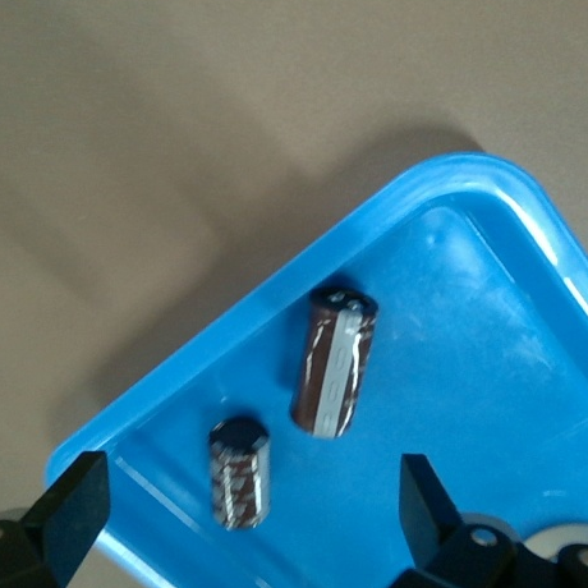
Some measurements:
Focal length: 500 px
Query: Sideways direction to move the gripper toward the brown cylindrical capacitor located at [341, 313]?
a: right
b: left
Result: a
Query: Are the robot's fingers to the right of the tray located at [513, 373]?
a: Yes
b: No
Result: b
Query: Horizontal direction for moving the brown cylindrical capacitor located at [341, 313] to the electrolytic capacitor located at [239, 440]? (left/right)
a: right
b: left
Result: b
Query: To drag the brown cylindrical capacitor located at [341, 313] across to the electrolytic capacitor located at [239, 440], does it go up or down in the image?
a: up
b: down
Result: b
